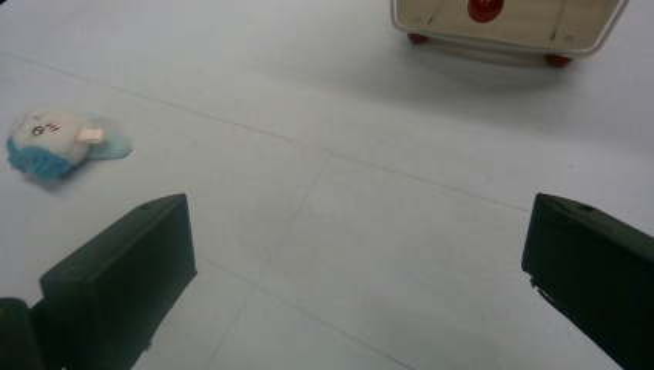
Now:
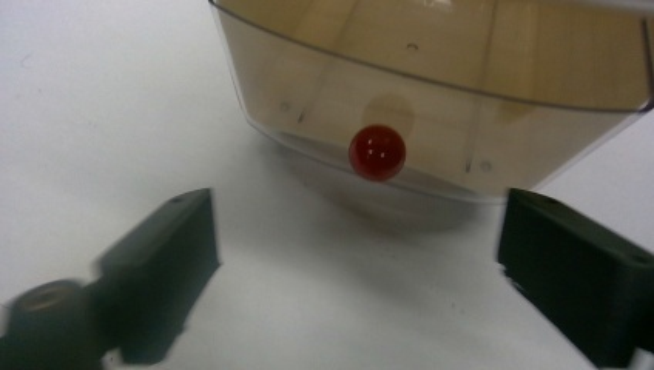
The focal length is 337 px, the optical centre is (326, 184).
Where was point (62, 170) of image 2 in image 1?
[278, 71]
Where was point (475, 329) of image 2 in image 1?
[561, 141]
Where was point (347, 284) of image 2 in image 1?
[463, 118]
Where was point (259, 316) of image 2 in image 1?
[404, 134]
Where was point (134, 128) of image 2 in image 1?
[318, 48]
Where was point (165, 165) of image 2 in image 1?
[339, 65]
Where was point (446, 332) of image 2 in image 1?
[537, 143]
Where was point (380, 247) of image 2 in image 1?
[487, 99]
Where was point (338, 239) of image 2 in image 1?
[456, 96]
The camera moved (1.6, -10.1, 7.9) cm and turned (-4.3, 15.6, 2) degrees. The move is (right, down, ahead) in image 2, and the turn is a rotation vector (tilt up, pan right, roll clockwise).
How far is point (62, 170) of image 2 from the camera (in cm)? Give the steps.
Same point in image 1: (278, 71)
Lens distortion: small
With the camera's turn undone = (278, 71) rotated by (4.3, -15.6, -2) degrees = (170, 35)
Disparity in y = 35 - 170 = -135 px
Pixels from centre = 35 - 184 = -149 px
Depth = (focal length · move down - pixels from centre · move ahead) / disparity = (337 · (-10.1) - (-149) · 7.9) / (-135) = (-3403.7 - (-1177.1)) / (-135) = -2226.6 / (-135) = 16.5 cm
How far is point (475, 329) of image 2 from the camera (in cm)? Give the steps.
Same point in image 1: (561, 141)
Lens distortion: small
With the camera's turn undone = (561, 141) rotated by (4.3, -15.6, -2) degrees = (444, 117)
Disparity in y = 117 - 329 = -212 px
Pixels from centre = 117 - 184 = -67 px
Depth = (focal length · move down - pixels from centre · move ahead) / disparity = (337 · (-10.1) - (-67) · 7.9) / (-212) = (-3403.7 - (-529.3)) / (-212) = -2874.4 / (-212) = 13.6 cm
